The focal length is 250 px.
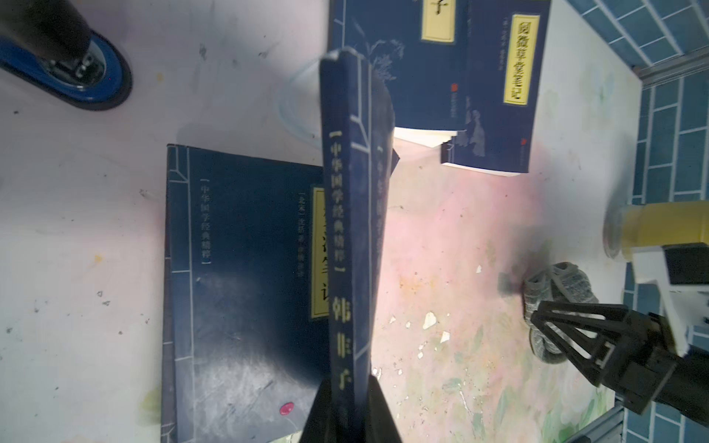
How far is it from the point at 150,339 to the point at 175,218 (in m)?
0.09

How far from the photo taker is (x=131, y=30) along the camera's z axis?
0.16m

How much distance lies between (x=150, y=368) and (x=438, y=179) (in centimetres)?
29.9

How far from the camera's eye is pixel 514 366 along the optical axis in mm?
371

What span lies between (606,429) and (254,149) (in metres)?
0.85

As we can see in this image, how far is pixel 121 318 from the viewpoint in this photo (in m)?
0.16

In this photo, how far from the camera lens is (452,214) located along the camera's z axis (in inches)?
11.62

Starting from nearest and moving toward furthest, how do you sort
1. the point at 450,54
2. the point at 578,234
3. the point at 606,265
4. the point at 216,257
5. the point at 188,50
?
1. the point at 216,257
2. the point at 188,50
3. the point at 450,54
4. the point at 578,234
5. the point at 606,265

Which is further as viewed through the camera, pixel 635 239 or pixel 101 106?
pixel 635 239

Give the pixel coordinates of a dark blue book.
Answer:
[347,229]

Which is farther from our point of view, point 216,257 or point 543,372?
point 543,372

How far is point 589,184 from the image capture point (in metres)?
0.46

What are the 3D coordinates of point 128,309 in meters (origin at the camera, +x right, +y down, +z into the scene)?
(-0.142, 0.044, 0.161)

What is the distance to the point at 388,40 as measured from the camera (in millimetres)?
224

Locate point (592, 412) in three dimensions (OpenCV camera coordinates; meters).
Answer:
(0.517, 0.345, 0.520)

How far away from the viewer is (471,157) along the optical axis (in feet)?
0.96

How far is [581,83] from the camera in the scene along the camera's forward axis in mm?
426

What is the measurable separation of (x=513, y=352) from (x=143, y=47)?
20.23 inches
